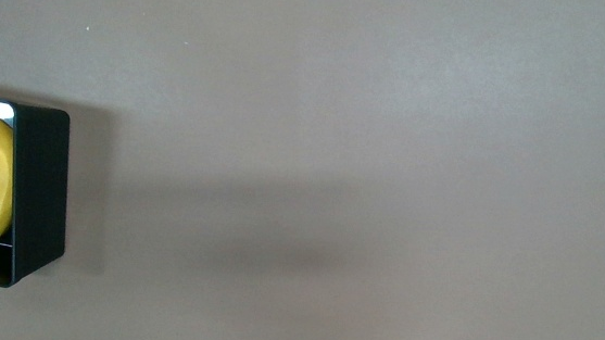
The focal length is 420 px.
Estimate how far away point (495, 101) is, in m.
0.56
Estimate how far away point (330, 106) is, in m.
0.57
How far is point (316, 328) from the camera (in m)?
0.64
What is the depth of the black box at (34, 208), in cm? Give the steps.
Physical size ≈ 22.1 cm
Endpoints: (34, 106), (34, 271)
Size in pixels = 271 - 106 = 165 px
Distance = focal length * physical size / size in pixels = 420 * 22.1 / 165 = 56.3 cm
